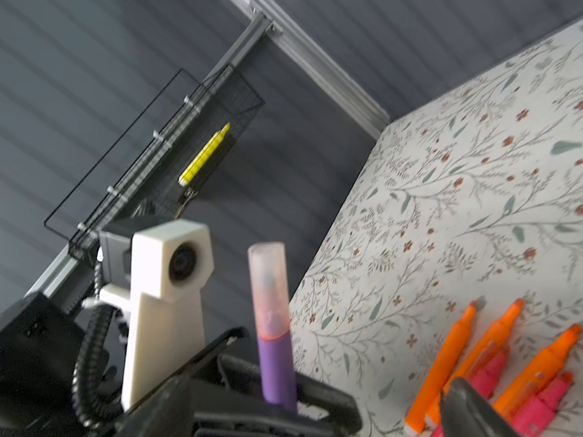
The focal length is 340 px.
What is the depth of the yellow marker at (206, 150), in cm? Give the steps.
Real span ≈ 12.5 cm
Edges: (180, 184), (229, 123)
Span in the image = √((229 − 180)² + (184 − 123)²) = 78 px
Depth = focal length × real span ÷ span in the image = 340 × 12.5 ÷ 78 = 54.5 cm
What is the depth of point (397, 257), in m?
0.471
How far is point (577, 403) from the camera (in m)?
0.215
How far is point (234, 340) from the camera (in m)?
0.193
